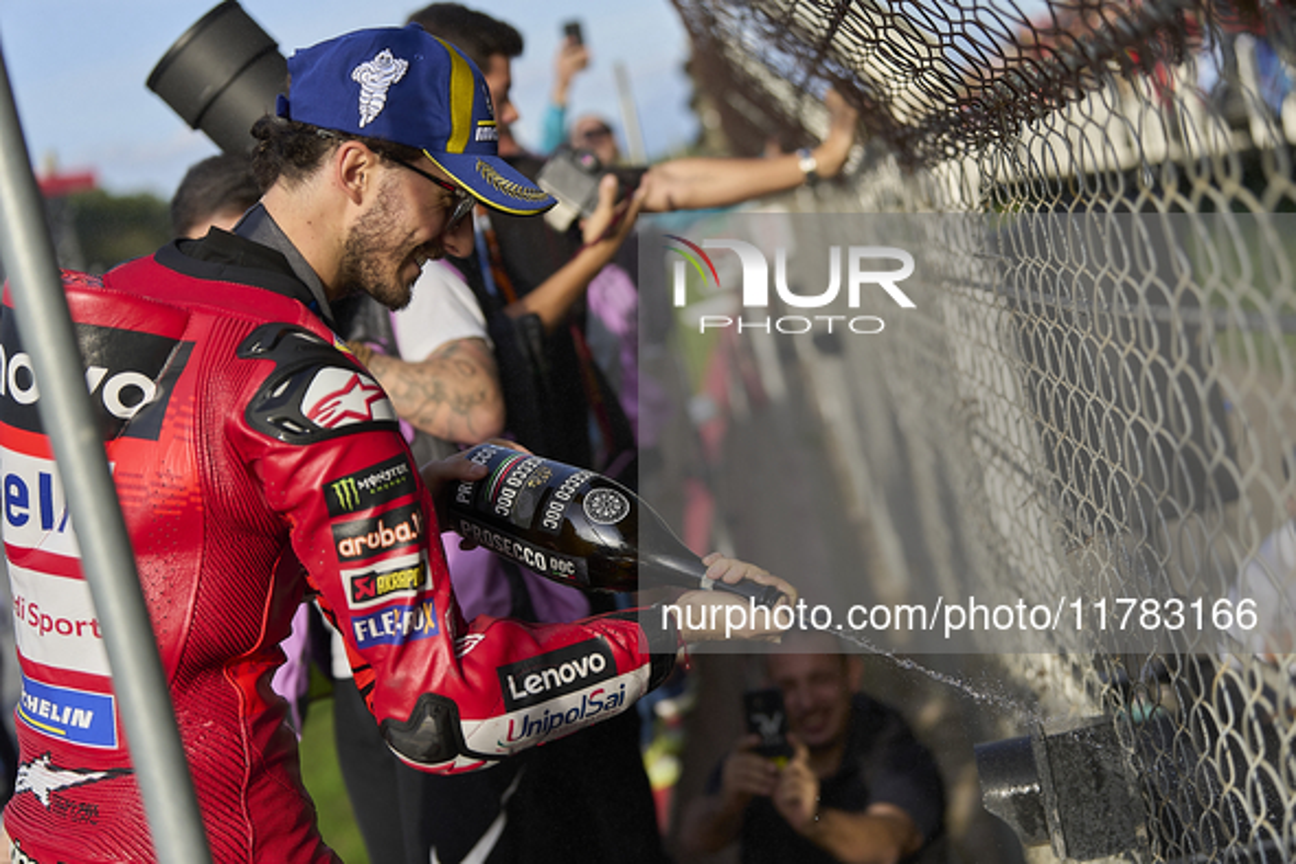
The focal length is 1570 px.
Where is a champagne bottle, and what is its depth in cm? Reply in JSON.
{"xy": [577, 527], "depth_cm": 138.4}
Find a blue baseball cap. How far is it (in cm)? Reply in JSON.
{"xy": [411, 106], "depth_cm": 129.0}
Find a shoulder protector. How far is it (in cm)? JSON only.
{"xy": [312, 389], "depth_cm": 116.3}
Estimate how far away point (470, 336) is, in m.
1.830
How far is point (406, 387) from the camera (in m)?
1.739
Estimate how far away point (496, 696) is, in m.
1.201
